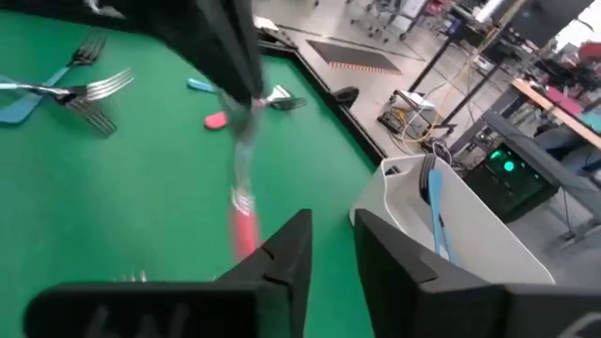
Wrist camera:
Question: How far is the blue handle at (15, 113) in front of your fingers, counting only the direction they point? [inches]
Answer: 6.6

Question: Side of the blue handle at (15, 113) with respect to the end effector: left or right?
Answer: left

